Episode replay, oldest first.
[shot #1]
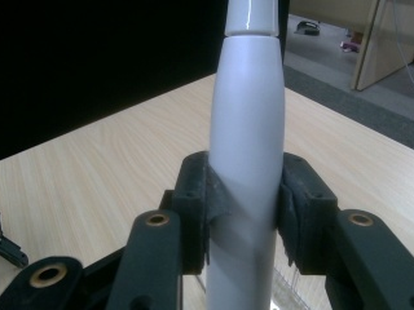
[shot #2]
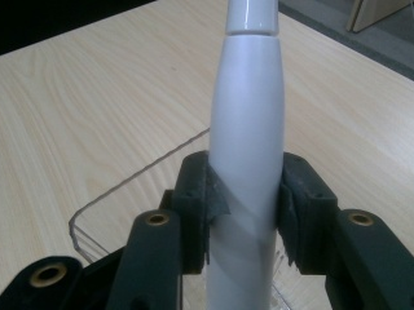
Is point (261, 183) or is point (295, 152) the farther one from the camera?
Point (295, 152).
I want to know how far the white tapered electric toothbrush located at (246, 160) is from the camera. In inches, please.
I'd estimate 3.4 inches.
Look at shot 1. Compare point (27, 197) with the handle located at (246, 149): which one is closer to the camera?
the handle located at (246, 149)
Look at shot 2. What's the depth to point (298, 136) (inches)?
The depth is 10.9 inches.
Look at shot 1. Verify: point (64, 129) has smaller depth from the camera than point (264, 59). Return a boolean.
False
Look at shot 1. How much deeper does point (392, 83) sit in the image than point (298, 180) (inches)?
Approximately 63.9 inches.
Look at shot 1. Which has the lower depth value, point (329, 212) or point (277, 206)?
point (329, 212)
